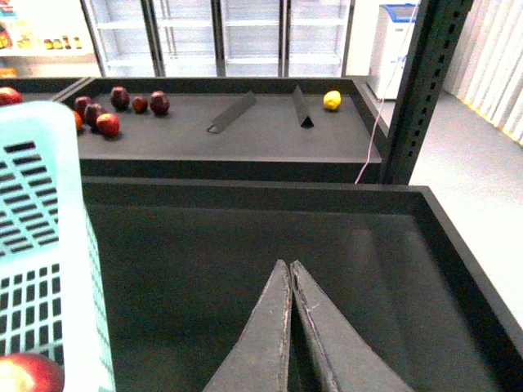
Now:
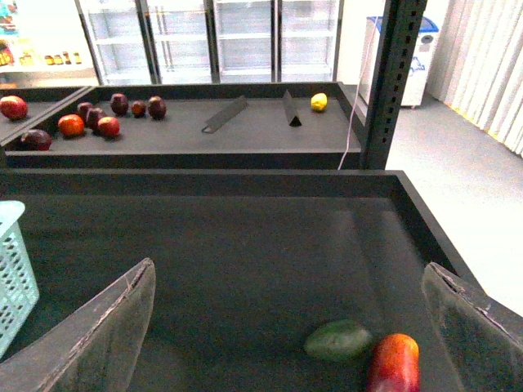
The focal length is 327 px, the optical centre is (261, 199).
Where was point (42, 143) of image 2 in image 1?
hidden
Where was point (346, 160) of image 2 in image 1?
[365, 171]
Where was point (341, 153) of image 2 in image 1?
[362, 164]
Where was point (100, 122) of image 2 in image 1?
[99, 120]
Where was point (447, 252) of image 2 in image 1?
[483, 289]
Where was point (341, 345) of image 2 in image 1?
out of view
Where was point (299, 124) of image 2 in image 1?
[311, 125]
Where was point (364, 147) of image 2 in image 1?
[385, 157]
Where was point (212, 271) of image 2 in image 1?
[219, 300]
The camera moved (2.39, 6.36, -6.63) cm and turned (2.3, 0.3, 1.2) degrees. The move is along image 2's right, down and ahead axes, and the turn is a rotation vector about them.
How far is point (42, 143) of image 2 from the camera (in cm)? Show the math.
Same point in image 1: hidden, so can't triangulate
Depth ~ 107.8 cm
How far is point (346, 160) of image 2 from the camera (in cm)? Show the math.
Same point in image 1: (365, 171)
Lens distortion: small
Without the rotation = (365, 171) rotated by (-2.3, -0.3, -1.2) degrees = (362, 182)
Shift in y = 182 - 160 = 22 px
Pixels from centre = 182 - 199 = -17 px
Depth = (focal length * move down - pixels from centre * move ahead) / shift = (327 * 6.36 - (-17) * (-6.63)) / 22 = (2079.72 - 112.71) / 22 = 1967.01 / 22 = 89.4 cm
